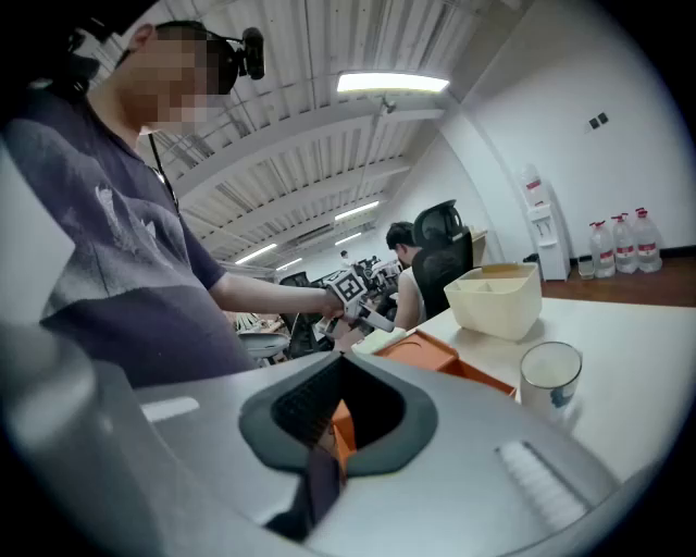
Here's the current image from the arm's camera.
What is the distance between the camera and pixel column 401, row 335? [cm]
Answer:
45.1
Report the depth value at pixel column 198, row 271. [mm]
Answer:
287
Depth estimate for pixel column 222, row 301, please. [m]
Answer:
0.317
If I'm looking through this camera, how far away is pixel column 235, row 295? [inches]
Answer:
12.9
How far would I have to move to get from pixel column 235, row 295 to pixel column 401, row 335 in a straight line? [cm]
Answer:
44.9
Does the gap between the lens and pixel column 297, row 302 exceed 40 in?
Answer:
no
